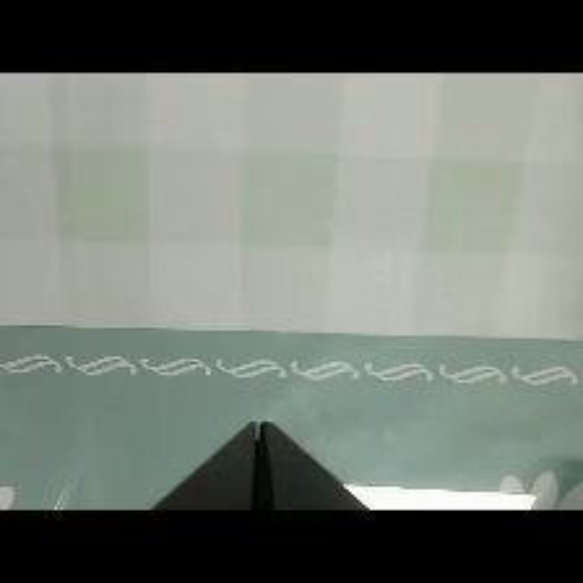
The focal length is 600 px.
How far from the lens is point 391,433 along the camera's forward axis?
1.057 feet

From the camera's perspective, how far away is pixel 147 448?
1.054 feet

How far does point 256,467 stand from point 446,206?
6.87 inches

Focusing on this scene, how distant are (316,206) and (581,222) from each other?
0.129 meters

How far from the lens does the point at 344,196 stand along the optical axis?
10.95 inches

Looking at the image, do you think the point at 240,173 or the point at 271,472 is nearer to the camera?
the point at 271,472

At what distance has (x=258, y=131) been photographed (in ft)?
0.871

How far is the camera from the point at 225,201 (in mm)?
275

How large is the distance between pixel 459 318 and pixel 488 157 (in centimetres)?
7.9

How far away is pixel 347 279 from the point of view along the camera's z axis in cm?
29.2

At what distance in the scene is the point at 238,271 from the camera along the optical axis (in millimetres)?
287

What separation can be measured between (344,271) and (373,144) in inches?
2.38

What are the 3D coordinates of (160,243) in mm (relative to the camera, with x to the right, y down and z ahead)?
(-44, -38, 281)

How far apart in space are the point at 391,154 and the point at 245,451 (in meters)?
0.168

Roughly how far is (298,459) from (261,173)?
0.153 meters

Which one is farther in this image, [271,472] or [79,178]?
[79,178]

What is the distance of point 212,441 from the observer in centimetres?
32.1

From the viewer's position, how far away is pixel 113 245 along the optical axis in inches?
11.03

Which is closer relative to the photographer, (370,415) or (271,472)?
(271,472)

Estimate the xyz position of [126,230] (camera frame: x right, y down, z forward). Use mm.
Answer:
(-59, -44, 278)

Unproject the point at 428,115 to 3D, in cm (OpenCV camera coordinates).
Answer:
(7.8, -9.3, 26.8)
